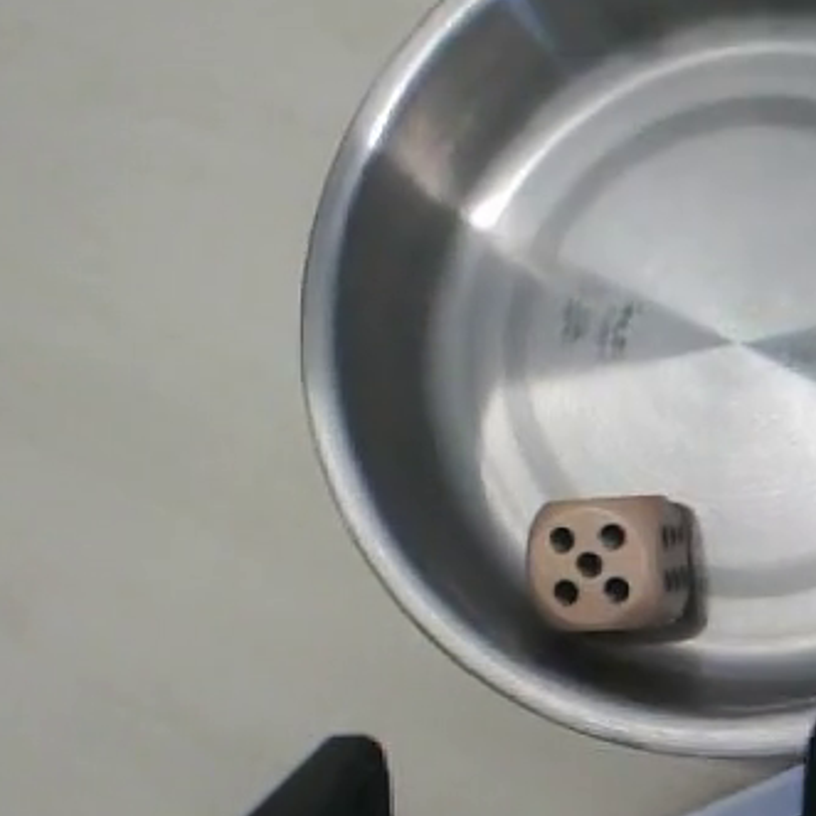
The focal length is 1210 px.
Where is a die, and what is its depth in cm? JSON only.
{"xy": [607, 555], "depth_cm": 25.6}
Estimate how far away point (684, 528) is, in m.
0.275
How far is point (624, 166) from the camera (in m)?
0.294
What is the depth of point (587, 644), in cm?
27.8
